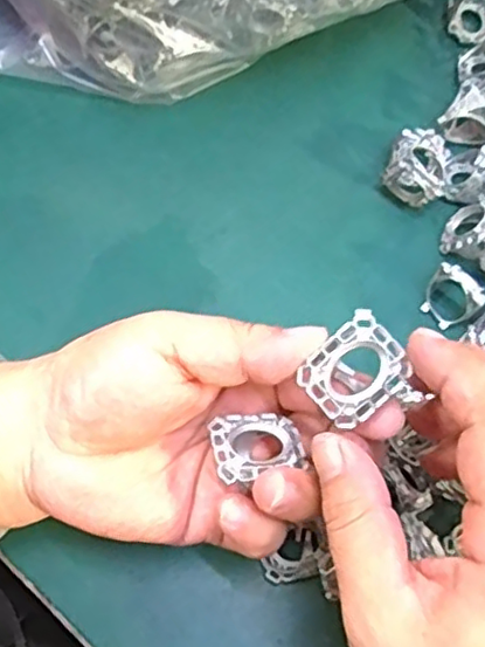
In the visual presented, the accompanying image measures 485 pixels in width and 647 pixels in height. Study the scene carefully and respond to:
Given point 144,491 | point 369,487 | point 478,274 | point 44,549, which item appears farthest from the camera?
point 478,274

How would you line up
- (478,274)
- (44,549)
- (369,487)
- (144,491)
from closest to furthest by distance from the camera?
(369,487)
(144,491)
(44,549)
(478,274)

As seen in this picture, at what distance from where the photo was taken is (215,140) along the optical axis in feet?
1.171

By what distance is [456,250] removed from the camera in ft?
1.080

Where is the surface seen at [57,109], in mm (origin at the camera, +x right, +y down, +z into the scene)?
(-94, -108, 364)

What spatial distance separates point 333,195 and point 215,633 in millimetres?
206

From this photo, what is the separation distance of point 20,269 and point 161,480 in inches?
5.51

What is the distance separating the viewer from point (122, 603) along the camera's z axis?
272mm

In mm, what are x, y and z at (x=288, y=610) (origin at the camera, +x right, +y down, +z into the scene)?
(18, 111, 273)

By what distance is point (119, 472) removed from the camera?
231 mm

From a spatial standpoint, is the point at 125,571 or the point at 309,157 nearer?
the point at 125,571

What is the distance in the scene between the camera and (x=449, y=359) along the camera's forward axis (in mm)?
203

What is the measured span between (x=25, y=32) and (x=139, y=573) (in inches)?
10.91

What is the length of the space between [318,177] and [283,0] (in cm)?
8.1

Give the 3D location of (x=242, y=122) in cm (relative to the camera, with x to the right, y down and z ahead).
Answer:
(0.0, -10.1, 36.3)

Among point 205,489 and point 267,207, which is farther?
point 267,207

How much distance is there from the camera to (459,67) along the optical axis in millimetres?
382

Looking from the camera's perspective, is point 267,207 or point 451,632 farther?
point 267,207

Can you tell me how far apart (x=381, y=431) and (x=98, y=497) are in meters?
0.093

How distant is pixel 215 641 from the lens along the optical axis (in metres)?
0.267

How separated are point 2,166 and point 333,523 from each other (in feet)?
0.794

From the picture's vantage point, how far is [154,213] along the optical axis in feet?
1.115

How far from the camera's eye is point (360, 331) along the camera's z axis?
0.719 feet
